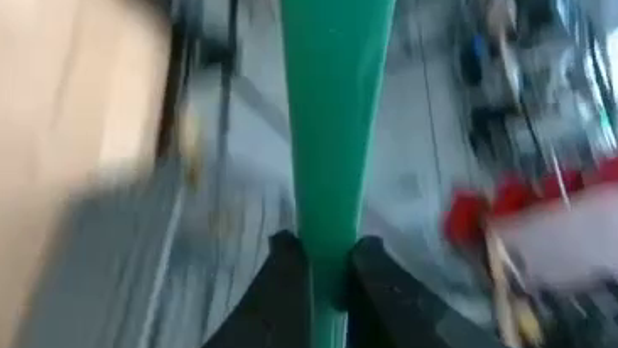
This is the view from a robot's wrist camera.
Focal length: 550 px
Prompt: What's the as-the-crow-flies distance from point <250, 347> to point <607, 291> (metres)? Answer in a sentence.
Response: The Euclidean distance from point <250, 347> to point <607, 291> measures 3.35m.

Prompt: What's the as-the-crow-flies distance from point <29, 87> to point <564, 132> (metres)? Answer in a sentence.
Response: The Euclidean distance from point <29, 87> to point <564, 132> measures 3.78m.

Prompt: What's the as-the-crow-flies distance from point <384, 9> to point <563, 98> (metres)? Answer in a sentence.
Response: The Euclidean distance from point <384, 9> to point <563, 98> measures 4.02m.

Prompt: Tell me: point <250, 347> or point <563, 98>, which is nearer the camera? Answer in a sentence.
Response: Looking at point <250, 347> and point <563, 98>, the camera sits closer to point <250, 347>.

Prompt: Depth ordering question: point <541, 85> in front of point <607, 291> relative to the camera? Write 1 for yes and 0 for no.
Response: 0

Prompt: Order point <384, 9> and point <564, 132> by distance to the camera: which is closest? Answer in a sentence.
Response: Out of point <384, 9> and point <564, 132>, closest to the camera is point <384, 9>.

Prompt: Guess how far point <29, 87> is from the lens. Use metres. Answer in a sentence.
Response: Point <29, 87> lies at roughly 0.41m from the camera.

